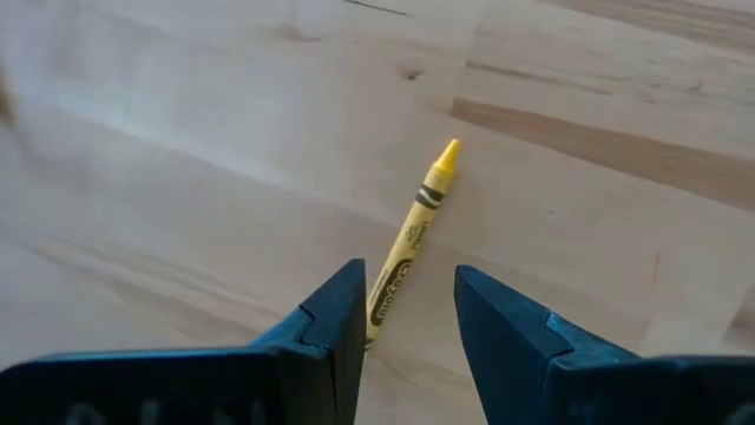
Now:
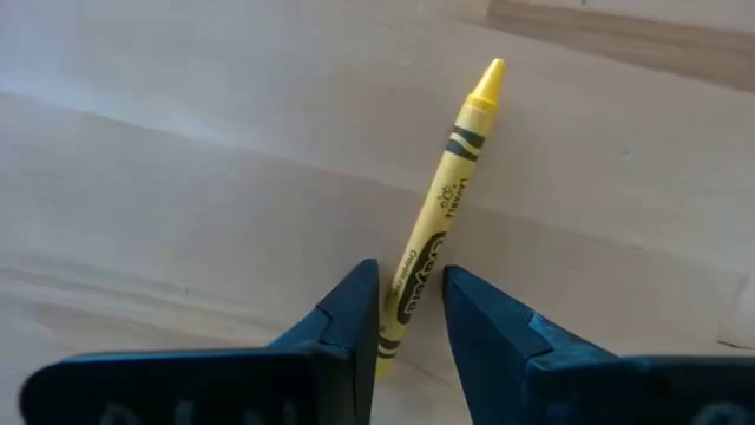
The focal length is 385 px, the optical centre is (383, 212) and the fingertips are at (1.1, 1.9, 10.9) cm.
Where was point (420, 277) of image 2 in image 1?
[390, 291]
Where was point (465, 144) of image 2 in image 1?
[428, 198]
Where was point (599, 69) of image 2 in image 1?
[530, 152]
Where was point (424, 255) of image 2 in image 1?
[393, 274]
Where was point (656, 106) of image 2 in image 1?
[573, 182]
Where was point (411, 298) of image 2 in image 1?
[382, 306]
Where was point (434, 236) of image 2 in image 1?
[402, 261]
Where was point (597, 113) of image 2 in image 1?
[529, 184]
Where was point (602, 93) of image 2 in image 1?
[532, 169]
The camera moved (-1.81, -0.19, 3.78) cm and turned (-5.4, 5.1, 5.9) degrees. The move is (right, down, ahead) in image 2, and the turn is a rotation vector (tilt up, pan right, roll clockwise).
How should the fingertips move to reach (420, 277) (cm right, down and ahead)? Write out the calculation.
In image 1: (390, 291)
Lens distortion: small
Corrected for the turn = (390, 291) rotated by (5.4, -5.1, -5.9) degrees = (362, 255)
Parallax in x = 362 − 420 = -58 px
Pixels from centre = 362 − 383 = -21 px
Depth = (focal length × move right − pixels from centre × move ahead) / parallax = (385 × (-1.81) − (-21) × 3.78) / (-58) = (-696.85 − (-79.38)) / (-58) = -617.47 / (-58) = 10.6 cm
Right of the camera = (x − centre x) × depth / focal length = (420 − 383) × 10.6 / 385 = 1.0 cm
Down from the camera = (y − centre y) × depth / focal length = (277 − 212) × 10.6 / 385 = 1.8 cm
Offset = (right, down, depth) − fingertips = (1.0, 1.8, 10.6) − (1.1, 1.9, 10.9) = (-0.1, -0.1, -0.3) cm
Between the fingers? yes
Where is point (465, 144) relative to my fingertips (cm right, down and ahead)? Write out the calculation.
In image 1: (428, 198)
Lens distortion: small
Corrected for the turn = (428, 198) rotated by (5.4, -5.1, -5.9) degrees = (390, 159)
Parallax in x = 390 − 465 = -75 px
Pixels from centre = 390 − 383 = 7 px
Depth = (focal length × move right − pixels from centre × move ahead) / parallax = (385 × (-1.81) − 7 × 3.78) / (-75) = (-696.85 − 26.46) / (-75) = -723.31 / (-75) = 9.6 cm
Right of the camera = (x − centre x) × depth / focal length = (465 − 383) × 9.6 / 385 = 2.0 cm
Down from the camera = (y − centre y) × depth / focal length = (144 − 212) × 9.6 / 385 = -1.7 cm
Offset = (right, down, depth) − fingertips = (2.0, -1.7, 9.6) − (1.1, 1.9, 10.9) = (0.9, -3.6, -1.3) cm
Between the fingers? no
